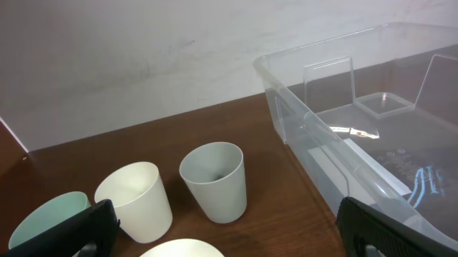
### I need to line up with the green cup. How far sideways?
203 millimetres to the left

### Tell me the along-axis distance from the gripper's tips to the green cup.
143 millimetres

